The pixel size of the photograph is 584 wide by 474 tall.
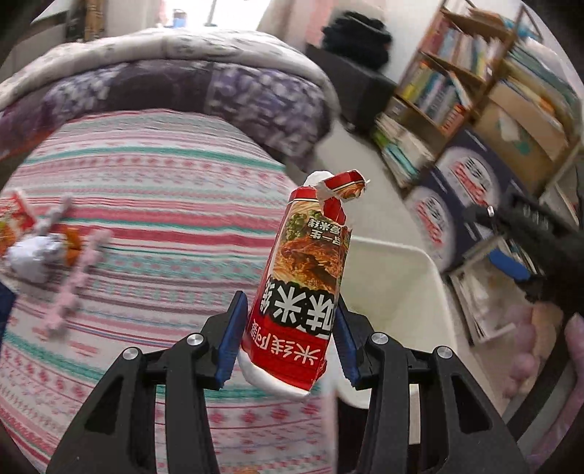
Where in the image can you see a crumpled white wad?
(31, 257)

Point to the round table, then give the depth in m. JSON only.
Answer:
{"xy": [153, 204], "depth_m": 0.245}

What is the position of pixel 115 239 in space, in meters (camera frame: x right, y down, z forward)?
(-0.199, -0.002, 0.205)

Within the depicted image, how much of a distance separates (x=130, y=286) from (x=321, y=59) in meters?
1.993

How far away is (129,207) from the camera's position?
9.13 inches

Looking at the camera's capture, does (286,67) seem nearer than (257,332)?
No

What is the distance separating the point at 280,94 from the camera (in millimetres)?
429

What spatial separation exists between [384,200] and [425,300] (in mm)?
631

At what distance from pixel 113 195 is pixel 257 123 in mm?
349

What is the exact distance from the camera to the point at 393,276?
1.224 ft

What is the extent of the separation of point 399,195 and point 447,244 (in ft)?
1.152

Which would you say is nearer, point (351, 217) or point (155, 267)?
point (155, 267)

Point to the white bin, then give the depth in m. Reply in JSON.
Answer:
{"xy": [398, 292], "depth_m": 0.390}

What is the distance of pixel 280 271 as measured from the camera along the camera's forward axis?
0.332ft

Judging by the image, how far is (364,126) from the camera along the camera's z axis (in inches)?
44.59

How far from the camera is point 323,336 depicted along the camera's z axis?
0.090 meters

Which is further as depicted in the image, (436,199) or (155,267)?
(436,199)

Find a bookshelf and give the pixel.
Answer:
(456,95)

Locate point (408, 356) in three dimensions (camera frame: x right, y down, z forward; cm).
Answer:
(4.5, 4.3, 6.7)

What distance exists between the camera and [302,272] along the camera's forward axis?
0.099 meters

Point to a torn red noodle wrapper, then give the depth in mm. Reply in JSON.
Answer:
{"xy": [303, 292], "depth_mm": 95}

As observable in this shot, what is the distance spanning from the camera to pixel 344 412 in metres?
0.181
